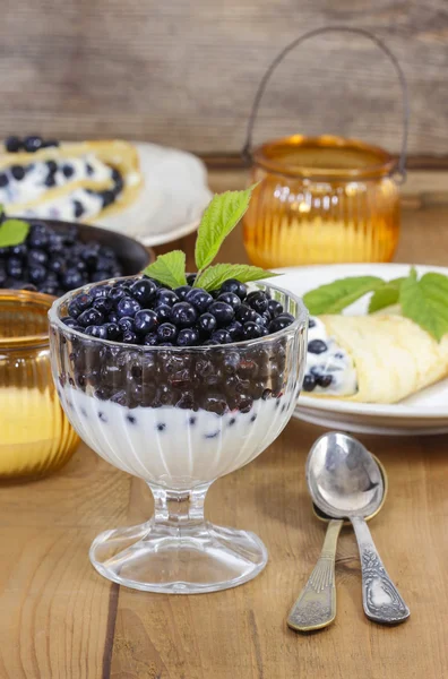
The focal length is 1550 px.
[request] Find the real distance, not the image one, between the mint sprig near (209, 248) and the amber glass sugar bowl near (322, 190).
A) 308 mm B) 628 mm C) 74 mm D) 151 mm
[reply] A
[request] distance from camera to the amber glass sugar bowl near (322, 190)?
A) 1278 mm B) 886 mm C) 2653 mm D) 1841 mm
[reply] B
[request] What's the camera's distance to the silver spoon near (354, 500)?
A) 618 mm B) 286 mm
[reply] A
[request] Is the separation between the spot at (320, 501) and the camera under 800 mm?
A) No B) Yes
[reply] B
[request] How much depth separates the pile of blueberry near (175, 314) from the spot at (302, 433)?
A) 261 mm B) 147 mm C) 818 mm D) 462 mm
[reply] B
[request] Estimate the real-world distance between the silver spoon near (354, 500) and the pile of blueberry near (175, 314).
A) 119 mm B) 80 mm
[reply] A
